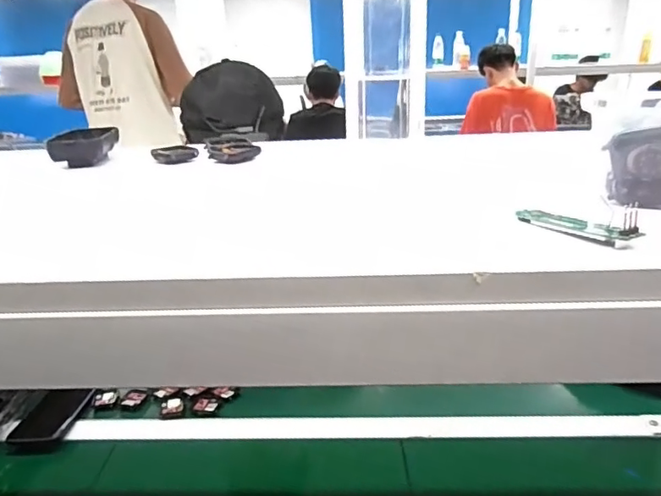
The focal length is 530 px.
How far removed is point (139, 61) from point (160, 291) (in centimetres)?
191.6

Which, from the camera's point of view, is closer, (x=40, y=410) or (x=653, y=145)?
(x=653, y=145)

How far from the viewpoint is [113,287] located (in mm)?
248

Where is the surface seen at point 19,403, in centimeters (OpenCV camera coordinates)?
(-46.6, 23.3, 79.5)

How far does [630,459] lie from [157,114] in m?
1.880

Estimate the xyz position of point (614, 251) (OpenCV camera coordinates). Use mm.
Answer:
(133, 2, 248)

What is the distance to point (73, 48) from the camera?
194.5 cm

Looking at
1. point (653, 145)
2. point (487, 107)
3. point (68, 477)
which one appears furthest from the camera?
point (487, 107)

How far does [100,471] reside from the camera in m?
0.721

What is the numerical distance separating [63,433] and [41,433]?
3.9 centimetres

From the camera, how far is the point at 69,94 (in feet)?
6.597

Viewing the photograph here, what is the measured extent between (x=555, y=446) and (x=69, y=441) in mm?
685

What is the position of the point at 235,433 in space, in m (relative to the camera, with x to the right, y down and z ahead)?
(-0.141, 0.276, 0.787)

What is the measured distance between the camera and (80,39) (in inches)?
76.06

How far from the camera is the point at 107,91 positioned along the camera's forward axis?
1.965 metres

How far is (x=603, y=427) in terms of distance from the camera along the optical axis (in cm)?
76.8

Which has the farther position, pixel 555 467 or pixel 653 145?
pixel 555 467

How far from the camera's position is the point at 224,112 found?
0.891 m

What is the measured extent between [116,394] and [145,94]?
142.9 centimetres

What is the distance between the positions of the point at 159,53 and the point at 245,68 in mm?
1210

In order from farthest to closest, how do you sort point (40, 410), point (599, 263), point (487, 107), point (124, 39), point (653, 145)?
point (487, 107)
point (124, 39)
point (40, 410)
point (653, 145)
point (599, 263)

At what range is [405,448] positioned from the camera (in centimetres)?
73.2
